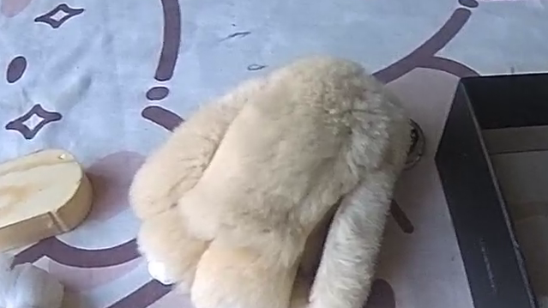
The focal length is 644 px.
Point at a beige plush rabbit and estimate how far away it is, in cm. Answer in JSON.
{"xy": [268, 188], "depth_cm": 28.5}
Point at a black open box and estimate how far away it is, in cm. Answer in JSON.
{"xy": [473, 222], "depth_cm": 31.1}
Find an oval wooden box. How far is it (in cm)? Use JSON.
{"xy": [15, 198], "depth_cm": 33.6}
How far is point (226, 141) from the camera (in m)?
0.30
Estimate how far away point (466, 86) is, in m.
0.31
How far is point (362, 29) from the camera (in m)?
0.42
